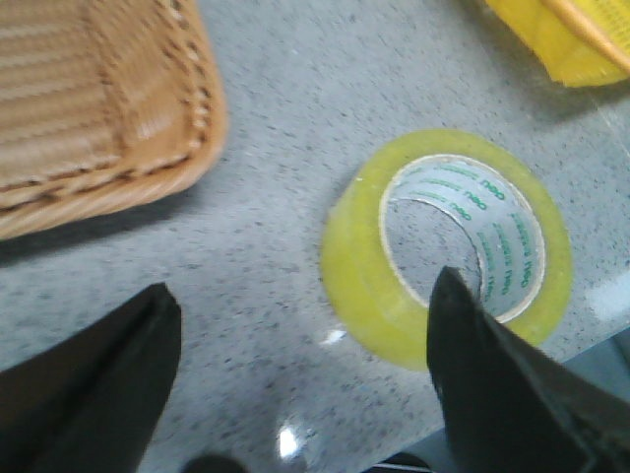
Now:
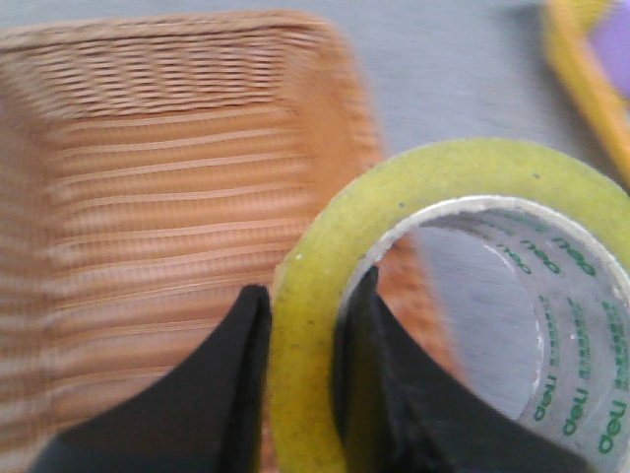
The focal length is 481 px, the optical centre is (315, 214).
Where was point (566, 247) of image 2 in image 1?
moved
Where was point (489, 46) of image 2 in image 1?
out of view
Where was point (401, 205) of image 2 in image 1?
moved
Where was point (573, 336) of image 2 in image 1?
moved
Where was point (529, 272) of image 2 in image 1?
moved
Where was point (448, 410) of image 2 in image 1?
on the gripper
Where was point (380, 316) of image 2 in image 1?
on the gripper
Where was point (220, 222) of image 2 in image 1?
out of view
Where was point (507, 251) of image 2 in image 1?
moved
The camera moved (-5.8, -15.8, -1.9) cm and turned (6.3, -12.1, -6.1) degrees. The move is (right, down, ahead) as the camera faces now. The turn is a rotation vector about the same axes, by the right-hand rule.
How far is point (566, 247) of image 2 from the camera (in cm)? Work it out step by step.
In image 1: it moved, so can't triangulate
Estimated depth: about 12.9 cm
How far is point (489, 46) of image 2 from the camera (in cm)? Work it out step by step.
In image 1: out of view, so can't triangulate
Estimated depth: about 45.1 cm
